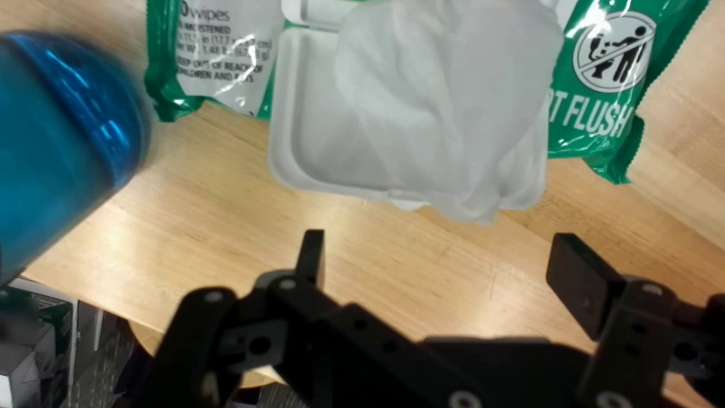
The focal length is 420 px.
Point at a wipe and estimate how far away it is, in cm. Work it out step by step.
Location: (444, 61)
Edge pixels: (354, 110), (541, 110)
Size in pixels = 541 - 354 = 187 px
Physical size ≈ 6.7 cm
Depth = focal length * physical size / size in pixels = 420 * 6.7 / 187 = 15.0 cm
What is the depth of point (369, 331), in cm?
8.9
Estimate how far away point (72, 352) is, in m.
1.26
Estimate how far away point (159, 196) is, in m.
0.25
